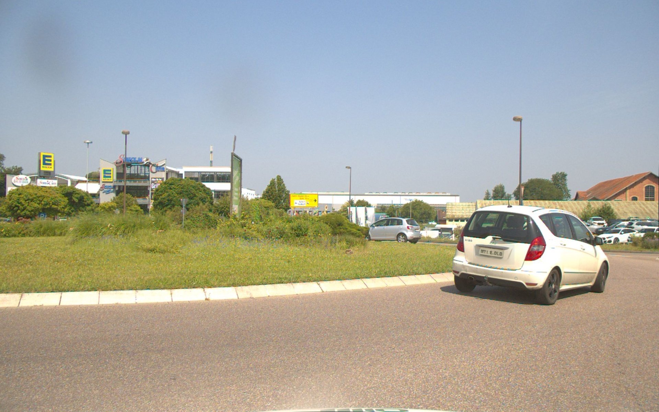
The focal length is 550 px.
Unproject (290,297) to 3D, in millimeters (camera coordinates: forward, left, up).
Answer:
(8763, 695, -1436)

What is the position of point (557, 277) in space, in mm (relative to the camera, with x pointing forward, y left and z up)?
(9277, -3733, -1191)

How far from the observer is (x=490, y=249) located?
9146 millimetres

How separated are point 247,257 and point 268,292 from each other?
3830mm

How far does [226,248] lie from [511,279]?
7.42m

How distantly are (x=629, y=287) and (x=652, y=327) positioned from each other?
16.6 ft

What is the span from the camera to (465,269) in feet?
30.6

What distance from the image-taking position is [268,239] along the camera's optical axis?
15.3 metres

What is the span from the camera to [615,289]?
37.2 ft

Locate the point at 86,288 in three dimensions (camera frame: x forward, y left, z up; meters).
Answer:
(8.26, 3.71, -1.22)

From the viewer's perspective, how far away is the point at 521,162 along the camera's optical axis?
37028 mm

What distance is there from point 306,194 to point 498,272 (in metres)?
37.6

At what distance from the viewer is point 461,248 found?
951 centimetres

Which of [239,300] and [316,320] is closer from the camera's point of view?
[316,320]

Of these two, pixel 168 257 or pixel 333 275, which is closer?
pixel 333 275

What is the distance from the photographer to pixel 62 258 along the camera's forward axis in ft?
38.2

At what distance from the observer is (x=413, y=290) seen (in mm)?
10081

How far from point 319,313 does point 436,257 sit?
8.91 meters

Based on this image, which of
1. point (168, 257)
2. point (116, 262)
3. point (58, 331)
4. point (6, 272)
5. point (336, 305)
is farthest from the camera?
point (168, 257)

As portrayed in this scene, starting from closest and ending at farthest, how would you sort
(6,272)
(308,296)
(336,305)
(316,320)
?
(316,320) < (336,305) < (308,296) < (6,272)

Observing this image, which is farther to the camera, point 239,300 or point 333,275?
point 333,275

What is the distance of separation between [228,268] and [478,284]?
188 inches

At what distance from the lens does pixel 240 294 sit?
8.89m
